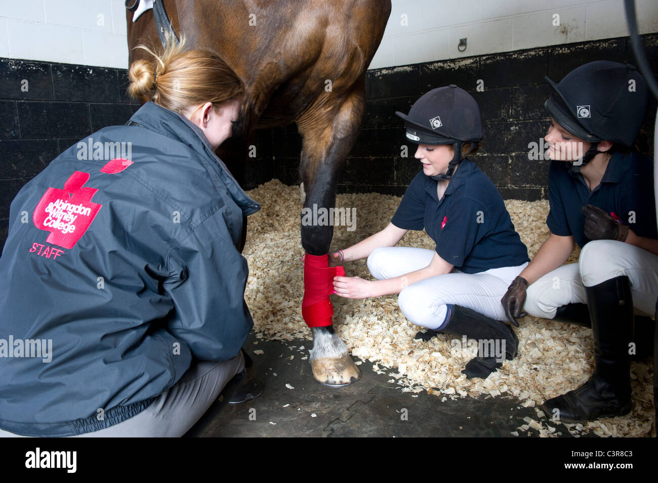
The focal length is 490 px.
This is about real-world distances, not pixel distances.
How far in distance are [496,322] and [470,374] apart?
250mm

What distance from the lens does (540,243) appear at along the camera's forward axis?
3.42 metres

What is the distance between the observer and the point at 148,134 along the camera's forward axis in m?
1.16

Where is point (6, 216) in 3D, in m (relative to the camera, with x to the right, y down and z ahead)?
(-2.30, -0.18, 3.49)

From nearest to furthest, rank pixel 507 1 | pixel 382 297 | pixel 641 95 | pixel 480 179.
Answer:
pixel 641 95 → pixel 480 179 → pixel 382 297 → pixel 507 1

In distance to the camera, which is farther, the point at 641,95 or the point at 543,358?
the point at 543,358

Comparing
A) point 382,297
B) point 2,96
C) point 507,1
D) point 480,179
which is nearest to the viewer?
point 480,179

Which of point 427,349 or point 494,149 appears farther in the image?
point 494,149

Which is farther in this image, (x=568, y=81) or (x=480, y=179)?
(x=480, y=179)

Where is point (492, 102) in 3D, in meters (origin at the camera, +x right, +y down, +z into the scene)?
(1.43, -1.22, 4.28)

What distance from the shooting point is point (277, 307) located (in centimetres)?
278

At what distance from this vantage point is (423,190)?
229 centimetres

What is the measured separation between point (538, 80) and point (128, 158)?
12.5ft

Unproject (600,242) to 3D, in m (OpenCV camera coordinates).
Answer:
(0.94, 0.00, 1.69)

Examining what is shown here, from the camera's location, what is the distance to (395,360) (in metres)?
2.18

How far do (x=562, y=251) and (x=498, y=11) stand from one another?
294cm

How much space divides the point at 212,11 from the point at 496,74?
303cm

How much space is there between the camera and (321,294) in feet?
7.43

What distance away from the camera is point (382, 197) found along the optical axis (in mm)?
4922

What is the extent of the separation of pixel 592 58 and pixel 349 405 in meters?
3.40

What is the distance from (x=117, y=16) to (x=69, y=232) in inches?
146

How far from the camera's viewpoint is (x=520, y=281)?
1.99 metres

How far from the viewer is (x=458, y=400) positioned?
6.12 feet
